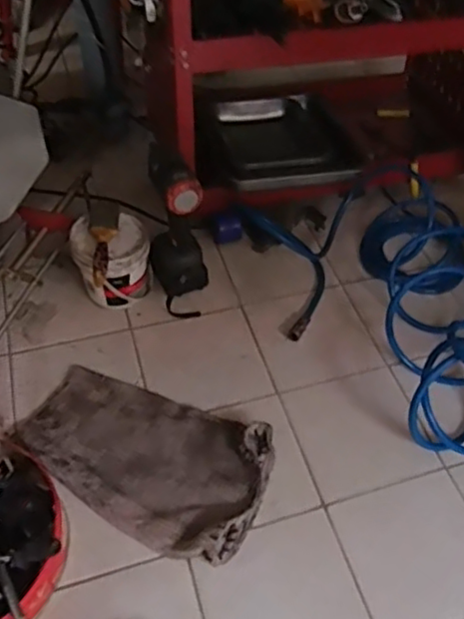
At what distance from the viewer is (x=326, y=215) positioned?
134.1 cm

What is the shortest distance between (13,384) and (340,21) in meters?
0.772

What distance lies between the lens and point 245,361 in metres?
1.091

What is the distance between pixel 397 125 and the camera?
1.429 metres

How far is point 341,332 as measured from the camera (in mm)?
1128

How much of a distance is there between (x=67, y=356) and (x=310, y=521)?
46.9cm

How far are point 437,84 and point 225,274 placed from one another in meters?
0.689

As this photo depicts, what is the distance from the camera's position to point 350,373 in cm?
107.5

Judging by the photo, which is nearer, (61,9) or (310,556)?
(310,556)

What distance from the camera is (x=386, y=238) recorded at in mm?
1256

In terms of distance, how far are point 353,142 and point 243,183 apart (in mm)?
359

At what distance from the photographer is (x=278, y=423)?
1.006 m

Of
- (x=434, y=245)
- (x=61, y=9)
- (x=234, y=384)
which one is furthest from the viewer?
(x=61, y=9)

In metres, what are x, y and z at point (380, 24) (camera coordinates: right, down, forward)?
(0.255, -0.489, 1.079)

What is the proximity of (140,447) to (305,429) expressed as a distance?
24.9 centimetres

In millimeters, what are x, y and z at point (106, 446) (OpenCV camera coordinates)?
(-180, 198, 970)

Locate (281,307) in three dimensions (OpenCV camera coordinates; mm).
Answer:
(91, -5, 1172)

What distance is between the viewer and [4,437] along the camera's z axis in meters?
0.961

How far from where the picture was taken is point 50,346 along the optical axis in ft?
3.657

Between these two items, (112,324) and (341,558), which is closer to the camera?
(341,558)

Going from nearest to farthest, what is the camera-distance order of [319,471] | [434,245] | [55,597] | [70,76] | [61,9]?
[55,597] < [319,471] < [434,245] < [61,9] < [70,76]

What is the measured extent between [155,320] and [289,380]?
0.262 m
